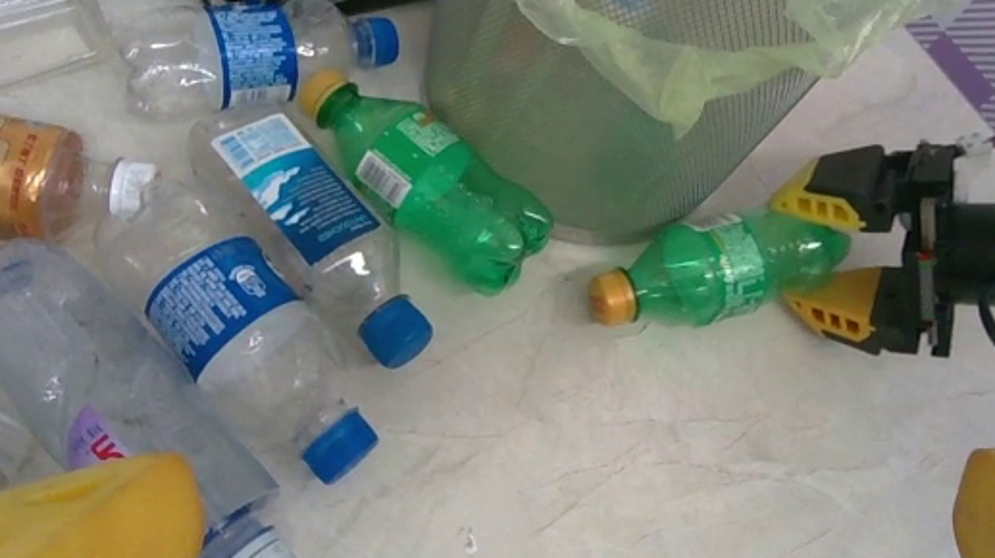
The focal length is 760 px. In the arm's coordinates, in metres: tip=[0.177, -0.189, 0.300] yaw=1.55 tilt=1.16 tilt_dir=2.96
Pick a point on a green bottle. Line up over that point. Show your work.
Green bottle: at (726, 270)
Spot straight below the gripper: below the picture
Offset right in the picture ≈ 0.171 m
Offset up in the picture ≈ 0.208 m
Picture right, in the arm's axes = (cos(yaw), sin(yaw)) = (cos(1.55), sin(1.55)) = (0.021, 1.000)
Picture up, in the arm's axes = (-sin(yaw), cos(yaw)) = (-1.000, 0.021)
Move = offset right * picture right + offset up * picture up = 0.171 * (0.021, 1.000) + 0.208 * (-1.000, 0.021) = (-0.204, 0.175) m
Target = tip + move = (0.177, -0.189) + (-0.204, 0.175) = (-0.027, -0.014) m
Length of the move = sqrt((-0.204)^2 + 0.175^2) = 0.269 m
Lined up to begin with (within 0.02 m)? 0.269 >= 0.02, so no
